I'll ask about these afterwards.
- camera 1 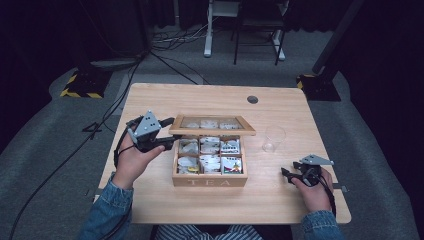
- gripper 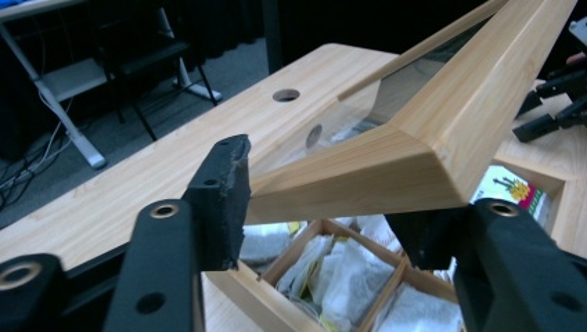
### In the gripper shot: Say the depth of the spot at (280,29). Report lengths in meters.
1.45 metres.

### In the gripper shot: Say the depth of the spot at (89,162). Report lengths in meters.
1.54 metres.

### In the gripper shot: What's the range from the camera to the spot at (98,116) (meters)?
1.93 metres.

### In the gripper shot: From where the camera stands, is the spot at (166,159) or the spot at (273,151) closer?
The spot at (273,151).

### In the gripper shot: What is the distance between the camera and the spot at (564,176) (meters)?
0.24 metres.

